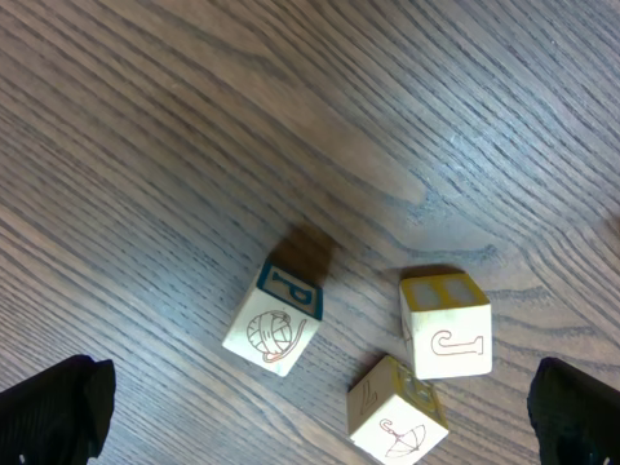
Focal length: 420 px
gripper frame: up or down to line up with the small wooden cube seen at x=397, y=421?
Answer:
down
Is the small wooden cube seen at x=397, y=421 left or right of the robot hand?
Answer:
right
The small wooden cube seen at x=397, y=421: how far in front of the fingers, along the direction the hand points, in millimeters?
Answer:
51 mm
